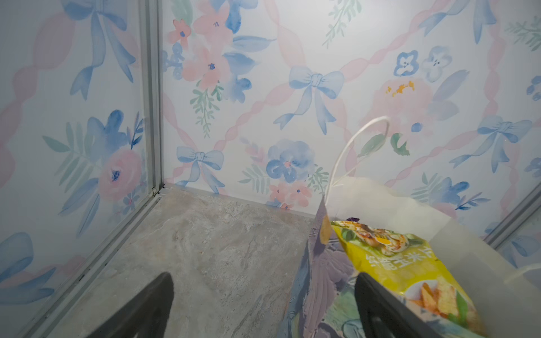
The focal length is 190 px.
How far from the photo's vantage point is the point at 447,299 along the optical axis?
0.604ft

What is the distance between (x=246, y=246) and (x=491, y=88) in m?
0.747

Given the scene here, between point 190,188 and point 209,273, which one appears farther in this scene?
point 190,188

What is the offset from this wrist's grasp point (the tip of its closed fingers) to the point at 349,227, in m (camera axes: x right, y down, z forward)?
(0.111, 0.017, 0.157)

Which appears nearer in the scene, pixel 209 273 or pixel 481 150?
pixel 209 273

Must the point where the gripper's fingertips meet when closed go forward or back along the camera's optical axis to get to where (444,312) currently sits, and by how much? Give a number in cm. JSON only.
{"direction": "forward", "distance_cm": 8.4}

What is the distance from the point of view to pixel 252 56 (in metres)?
0.474

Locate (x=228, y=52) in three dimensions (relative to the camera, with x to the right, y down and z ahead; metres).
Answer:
(-0.094, -0.280, 0.470)

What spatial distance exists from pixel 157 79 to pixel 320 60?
413mm

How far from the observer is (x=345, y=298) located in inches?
5.46

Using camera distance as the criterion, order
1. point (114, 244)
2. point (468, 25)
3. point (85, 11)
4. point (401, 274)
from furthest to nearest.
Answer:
point (468, 25) → point (114, 244) → point (85, 11) → point (401, 274)

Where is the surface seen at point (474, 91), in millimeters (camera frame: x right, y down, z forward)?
(554, -203, 505)

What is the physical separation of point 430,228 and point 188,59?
1.916ft

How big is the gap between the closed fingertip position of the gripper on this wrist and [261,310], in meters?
0.318

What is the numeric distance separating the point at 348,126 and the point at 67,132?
2.006 ft

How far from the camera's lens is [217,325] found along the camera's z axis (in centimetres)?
31.6

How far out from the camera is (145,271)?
358 mm

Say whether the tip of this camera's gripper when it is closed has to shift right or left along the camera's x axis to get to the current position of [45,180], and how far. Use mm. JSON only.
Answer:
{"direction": "left", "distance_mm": 330}

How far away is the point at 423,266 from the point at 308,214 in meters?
0.458

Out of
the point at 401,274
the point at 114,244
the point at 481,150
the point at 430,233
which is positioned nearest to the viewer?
the point at 401,274

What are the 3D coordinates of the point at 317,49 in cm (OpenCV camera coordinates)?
(12.8, -28.7, 46.9)

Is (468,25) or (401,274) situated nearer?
(401,274)

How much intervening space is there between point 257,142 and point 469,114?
59.9 centimetres

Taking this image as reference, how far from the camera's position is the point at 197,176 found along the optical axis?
61.3cm

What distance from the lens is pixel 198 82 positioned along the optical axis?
0.497 metres

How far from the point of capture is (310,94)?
1.678 ft

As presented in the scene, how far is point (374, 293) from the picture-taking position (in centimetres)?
7.7
